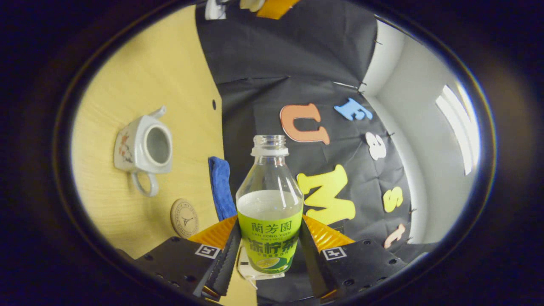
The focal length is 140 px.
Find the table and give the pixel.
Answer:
[140, 76]

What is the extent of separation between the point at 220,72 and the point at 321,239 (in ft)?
3.58

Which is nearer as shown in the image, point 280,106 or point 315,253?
point 315,253

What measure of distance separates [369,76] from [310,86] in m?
1.17

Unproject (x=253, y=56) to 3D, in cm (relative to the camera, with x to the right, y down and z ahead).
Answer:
(-12.8, -77.6, 70.4)

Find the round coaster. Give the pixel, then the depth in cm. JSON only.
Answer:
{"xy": [184, 217], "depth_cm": 21.4}

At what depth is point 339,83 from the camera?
44.00 inches

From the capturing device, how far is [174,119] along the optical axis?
0.26 meters

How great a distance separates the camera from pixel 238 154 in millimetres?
720

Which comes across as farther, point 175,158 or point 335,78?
point 335,78

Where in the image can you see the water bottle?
(270,204)

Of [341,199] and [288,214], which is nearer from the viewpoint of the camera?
[288,214]

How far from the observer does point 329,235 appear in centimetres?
9.0

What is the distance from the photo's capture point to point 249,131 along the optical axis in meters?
0.77

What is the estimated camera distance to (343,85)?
116.5cm

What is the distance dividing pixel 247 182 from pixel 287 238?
7.1 centimetres

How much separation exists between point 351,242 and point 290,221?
0.06 meters

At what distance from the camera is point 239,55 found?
2.167 feet

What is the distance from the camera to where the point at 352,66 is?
0.91 metres

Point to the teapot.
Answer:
[143, 149]

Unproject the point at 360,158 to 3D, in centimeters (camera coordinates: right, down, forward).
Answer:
(61.9, 1.8, 83.2)
